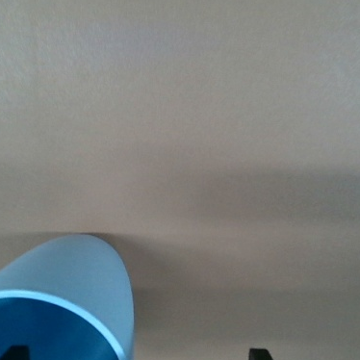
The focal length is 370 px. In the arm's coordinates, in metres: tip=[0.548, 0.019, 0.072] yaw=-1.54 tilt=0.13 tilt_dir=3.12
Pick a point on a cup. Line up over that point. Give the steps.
Cup: at (73, 277)
Where the gripper would land: (142, 356)
Offset right in the image ≈ -0.026 m
Offset up in the image ≈ 0.040 m
Image right, in the arm's axes = (cos(yaw), sin(yaw)) = (cos(-1.54), sin(-1.54)) = (0.031, -1.000)
Image up, in the arm's axes = (-sin(yaw), cos(yaw)) = (1.000, 0.031)
Move = offset right × image right + offset up × image up = -0.026 × (0.031, -1.000) + 0.040 × (1.000, 0.031) = (0.039, 0.027) m
Goal = tip + move = (0.548, 0.019) + (0.039, 0.027) = (0.587, 0.046) m
Length of the move = √(0.039² + 0.027²) = 0.047 m
Already lined up (within 0.02 m)? 0.047 ≥ 0.02, so no
